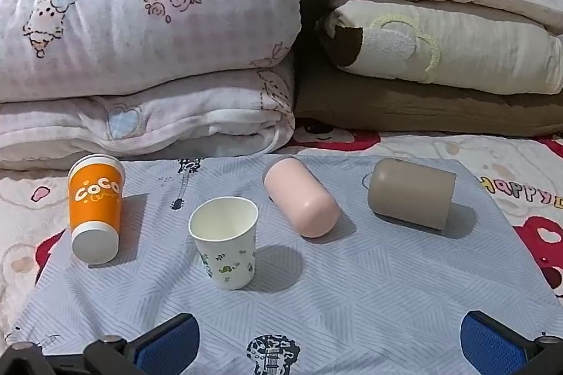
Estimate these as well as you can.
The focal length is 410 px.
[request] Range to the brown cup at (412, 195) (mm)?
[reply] 495 mm
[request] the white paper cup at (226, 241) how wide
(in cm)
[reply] 6 cm
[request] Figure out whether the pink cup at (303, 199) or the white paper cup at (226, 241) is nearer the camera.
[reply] the white paper cup
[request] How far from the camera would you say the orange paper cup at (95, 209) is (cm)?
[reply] 43 cm
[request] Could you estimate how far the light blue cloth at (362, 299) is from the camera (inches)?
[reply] 17 in
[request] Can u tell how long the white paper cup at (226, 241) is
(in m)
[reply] 0.10 m
